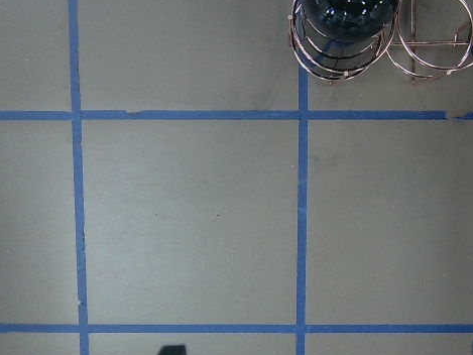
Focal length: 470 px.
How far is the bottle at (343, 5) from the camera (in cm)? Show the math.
Actual span ≈ 6.9 cm
Edge pixels: (300, 1), (394, 11)
Apparent span = √((394 − 300)² + (11 − 1)²) = 95 px
Distance = focal length × actual span ÷ apparent span = 470 × 6.9 ÷ 95 = 34.1 cm
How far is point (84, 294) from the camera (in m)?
0.528
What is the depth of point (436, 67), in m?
0.457
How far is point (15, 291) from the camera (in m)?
0.527
